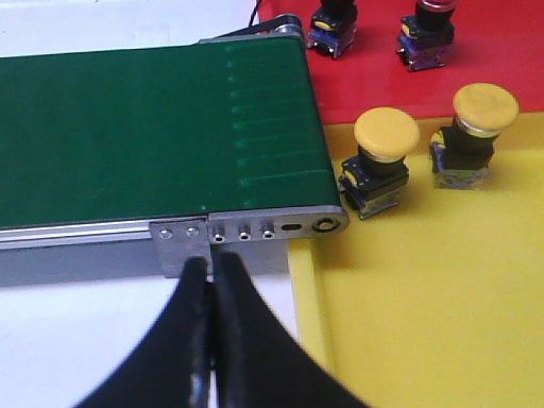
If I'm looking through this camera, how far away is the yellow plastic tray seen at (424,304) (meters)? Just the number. 0.326
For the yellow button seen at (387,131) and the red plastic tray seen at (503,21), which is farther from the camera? red plastic tray
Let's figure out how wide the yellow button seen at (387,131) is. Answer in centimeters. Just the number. 3.6
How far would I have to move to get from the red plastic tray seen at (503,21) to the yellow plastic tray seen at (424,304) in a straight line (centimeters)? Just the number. 29.9
